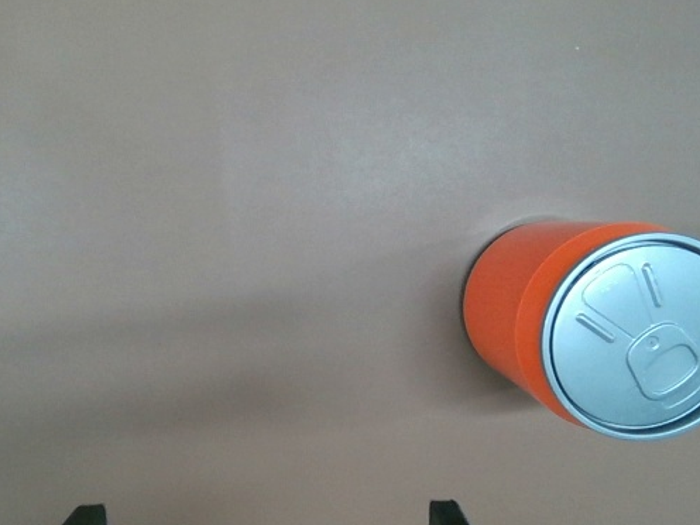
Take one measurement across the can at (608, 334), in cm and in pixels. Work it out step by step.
Actual span ≈ 17.1 cm
Opposite edges: (608, 223), (608, 433)
Apparent span = 433 - 223 = 210 px
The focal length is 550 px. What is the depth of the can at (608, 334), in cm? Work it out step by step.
Depth = focal length × actual span / apparent span = 550 × 17.1 / 210 = 44.8 cm
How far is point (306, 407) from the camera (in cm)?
64.9
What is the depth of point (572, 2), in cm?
57.0
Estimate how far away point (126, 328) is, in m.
0.637
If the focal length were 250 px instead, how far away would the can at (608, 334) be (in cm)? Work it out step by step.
Depth = focal length × actual span / apparent span = 250 × 17.1 / 210 = 20.4 cm
